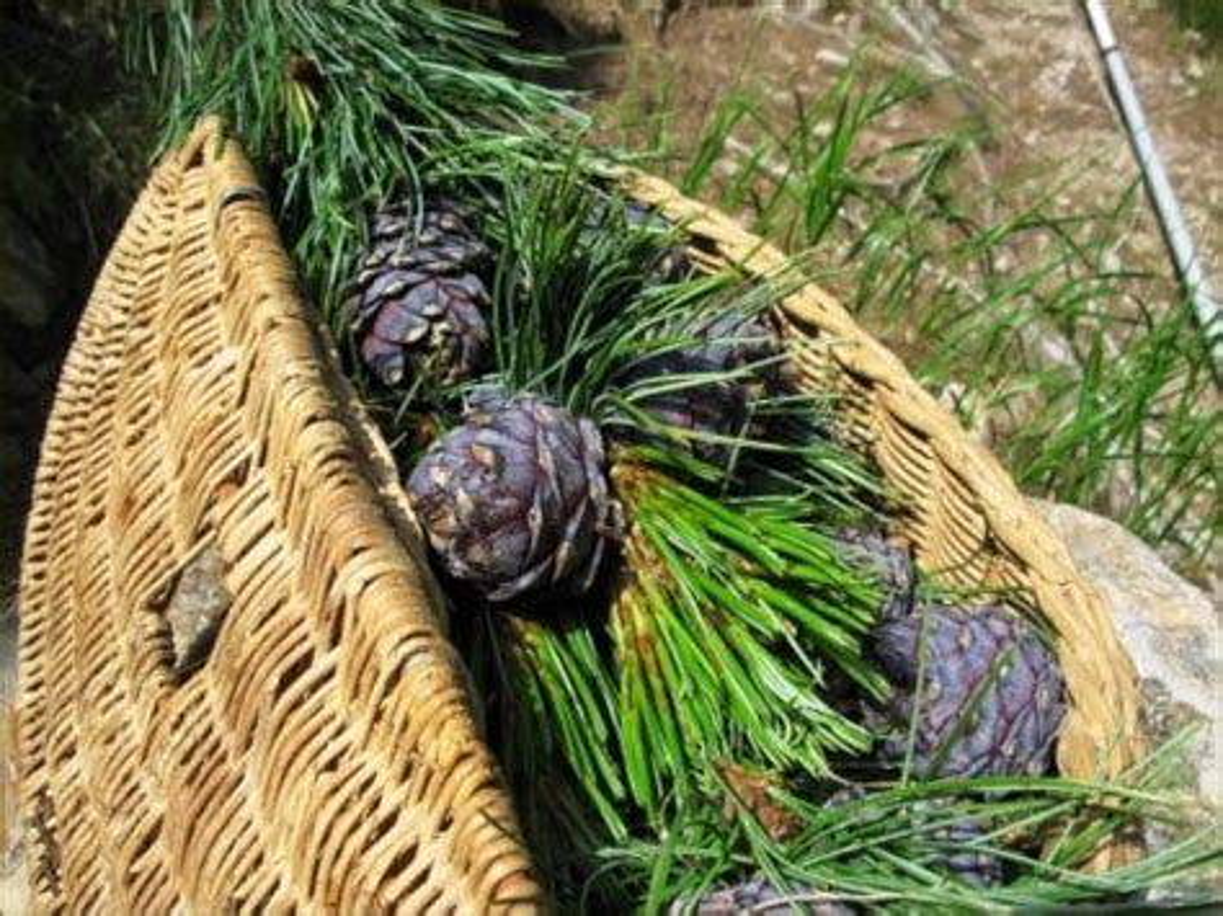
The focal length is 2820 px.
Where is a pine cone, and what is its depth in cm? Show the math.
Location: (517, 499)
Opposite edges: (416, 512), (605, 488)
Size in the image = sqrt((605 - 416)^2 + (512 - 488)^2) = 191 px
True size ≈ 5.8 cm
Distance from the camera = focal length * true size / size in the image = 2820 * 5.8 / 191 = 85.6 cm
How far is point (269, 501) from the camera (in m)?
0.817
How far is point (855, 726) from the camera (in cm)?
88.6
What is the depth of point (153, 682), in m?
0.844
